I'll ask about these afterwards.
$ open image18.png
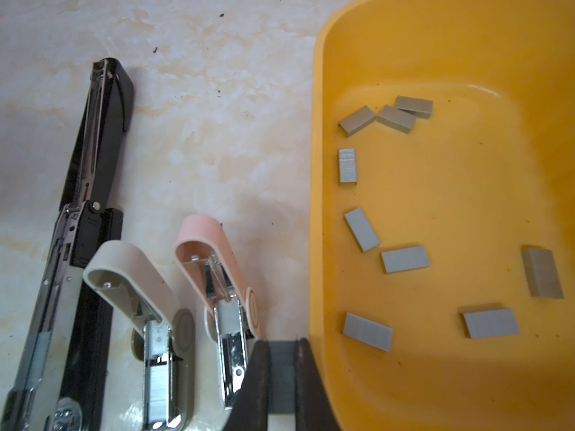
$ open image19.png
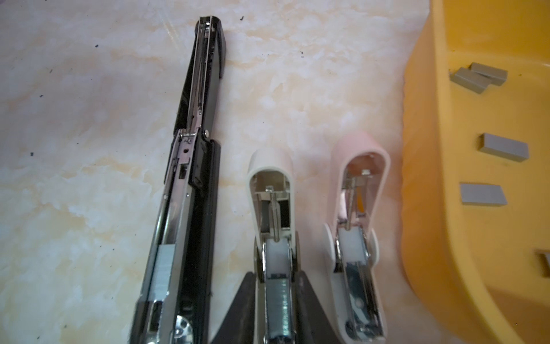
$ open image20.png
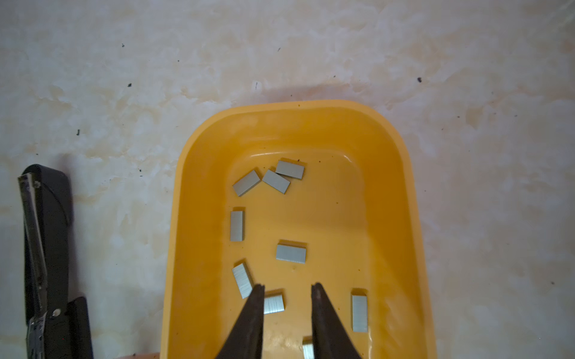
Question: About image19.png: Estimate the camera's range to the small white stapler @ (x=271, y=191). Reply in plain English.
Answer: That's 9 cm.

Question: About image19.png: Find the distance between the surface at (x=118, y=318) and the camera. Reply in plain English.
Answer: About 13 cm from the camera.

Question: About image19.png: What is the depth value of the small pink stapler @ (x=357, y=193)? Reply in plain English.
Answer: Estimated at 10 cm.

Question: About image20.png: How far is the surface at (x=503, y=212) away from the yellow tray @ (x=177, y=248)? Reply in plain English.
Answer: It comes to 27 cm.

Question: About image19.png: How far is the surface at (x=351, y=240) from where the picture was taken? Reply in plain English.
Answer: I'd estimate 11 cm.

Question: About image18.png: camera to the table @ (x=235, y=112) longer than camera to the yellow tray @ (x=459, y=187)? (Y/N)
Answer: Y

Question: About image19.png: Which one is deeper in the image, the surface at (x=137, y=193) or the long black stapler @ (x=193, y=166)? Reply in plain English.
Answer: The surface at (x=137, y=193), it's more distant.

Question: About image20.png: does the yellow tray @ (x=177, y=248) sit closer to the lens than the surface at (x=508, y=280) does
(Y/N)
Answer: Y

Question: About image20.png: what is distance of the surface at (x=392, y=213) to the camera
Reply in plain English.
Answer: 15 cm from the camera.

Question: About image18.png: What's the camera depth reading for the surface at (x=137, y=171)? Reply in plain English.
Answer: Estimated at 21 cm.

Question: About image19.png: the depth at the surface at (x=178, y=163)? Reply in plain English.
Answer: 14 cm or so.

